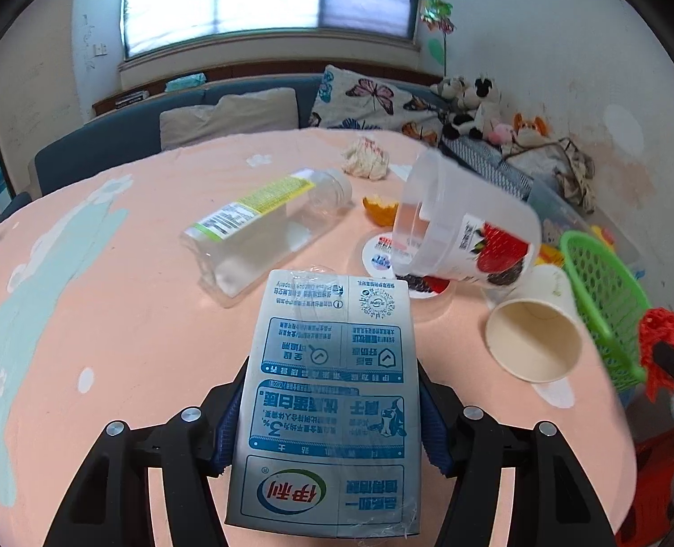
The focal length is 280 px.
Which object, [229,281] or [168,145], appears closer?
[229,281]

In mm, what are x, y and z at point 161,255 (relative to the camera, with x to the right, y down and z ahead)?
(-166, -20, 223)

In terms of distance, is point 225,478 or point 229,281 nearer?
point 225,478

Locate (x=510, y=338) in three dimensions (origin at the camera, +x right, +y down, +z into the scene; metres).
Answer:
(0.141, 0.050, 0.187)

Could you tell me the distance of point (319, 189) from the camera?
0.244 m

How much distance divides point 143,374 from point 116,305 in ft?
0.258

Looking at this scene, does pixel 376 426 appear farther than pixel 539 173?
No

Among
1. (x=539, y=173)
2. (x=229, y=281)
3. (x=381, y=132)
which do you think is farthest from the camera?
(x=539, y=173)

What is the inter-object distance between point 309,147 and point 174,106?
949mm

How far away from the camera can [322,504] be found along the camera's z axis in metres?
0.061

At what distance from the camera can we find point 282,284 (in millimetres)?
113

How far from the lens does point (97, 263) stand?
0.211 m

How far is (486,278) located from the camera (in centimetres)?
16.5

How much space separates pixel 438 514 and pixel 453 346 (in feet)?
0.384

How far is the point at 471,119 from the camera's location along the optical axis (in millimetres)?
1014

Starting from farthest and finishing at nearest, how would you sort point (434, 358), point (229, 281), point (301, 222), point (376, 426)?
point (301, 222), point (229, 281), point (434, 358), point (376, 426)

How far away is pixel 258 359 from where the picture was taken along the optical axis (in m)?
0.092

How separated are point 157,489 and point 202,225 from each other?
0.171 m

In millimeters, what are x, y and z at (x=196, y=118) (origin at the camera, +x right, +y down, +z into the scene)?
(-550, -631, 869)

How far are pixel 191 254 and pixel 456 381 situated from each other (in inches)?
9.43

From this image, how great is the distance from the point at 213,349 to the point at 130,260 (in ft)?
0.479

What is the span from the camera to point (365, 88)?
951mm

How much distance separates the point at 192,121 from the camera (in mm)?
870
